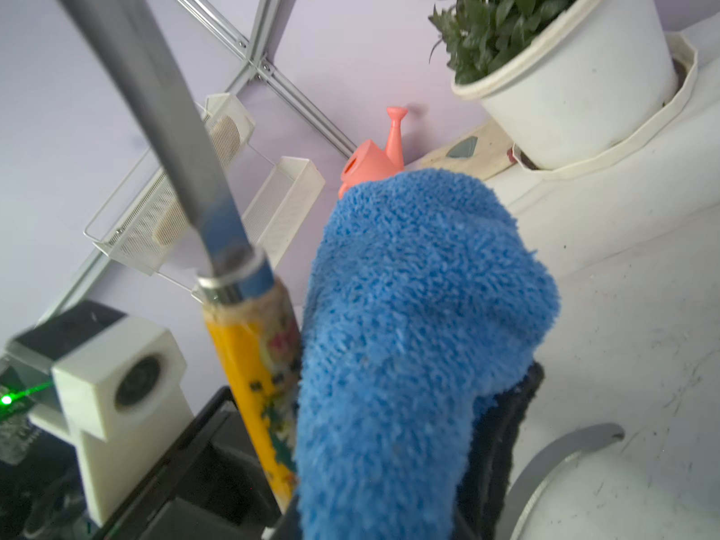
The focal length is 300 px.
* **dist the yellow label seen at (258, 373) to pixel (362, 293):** 0.031 m
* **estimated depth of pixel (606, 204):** 0.270 m
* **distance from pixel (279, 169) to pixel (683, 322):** 0.683 m
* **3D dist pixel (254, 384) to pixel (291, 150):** 0.752 m
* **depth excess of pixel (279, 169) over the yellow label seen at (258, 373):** 0.620 m
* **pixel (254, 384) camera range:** 0.073 m
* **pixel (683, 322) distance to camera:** 0.189 m
